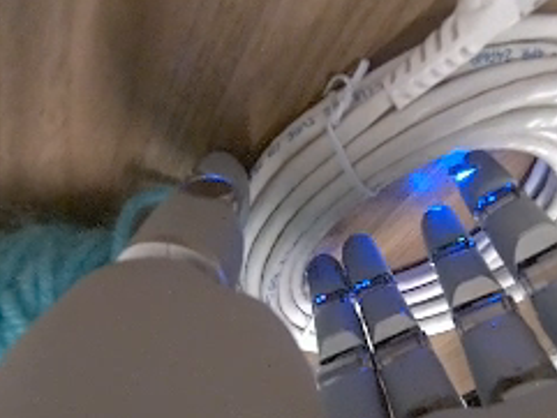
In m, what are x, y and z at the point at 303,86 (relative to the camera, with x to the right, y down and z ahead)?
(0.007, -0.029, 0.140)

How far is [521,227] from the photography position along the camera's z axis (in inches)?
4.41

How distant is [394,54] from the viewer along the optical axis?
13.9 centimetres

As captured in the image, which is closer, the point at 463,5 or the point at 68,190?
the point at 463,5

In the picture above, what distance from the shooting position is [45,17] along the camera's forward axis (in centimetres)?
11.0

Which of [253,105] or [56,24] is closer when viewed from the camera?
[56,24]

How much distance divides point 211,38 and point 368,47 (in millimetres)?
40

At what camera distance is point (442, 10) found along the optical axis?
132mm

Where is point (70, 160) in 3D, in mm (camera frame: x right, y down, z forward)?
(-54, -11, 140)

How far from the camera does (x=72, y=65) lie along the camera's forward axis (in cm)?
12.0

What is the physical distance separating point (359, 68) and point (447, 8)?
2.5 cm

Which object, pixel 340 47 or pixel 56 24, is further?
pixel 340 47

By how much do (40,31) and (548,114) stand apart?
118mm

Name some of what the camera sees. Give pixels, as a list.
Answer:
- white Ethernet cable coil (530, 98)

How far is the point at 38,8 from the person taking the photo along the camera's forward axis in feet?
0.36

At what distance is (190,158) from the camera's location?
15.0 cm

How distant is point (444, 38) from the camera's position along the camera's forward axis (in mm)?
119

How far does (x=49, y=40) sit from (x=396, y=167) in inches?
3.24
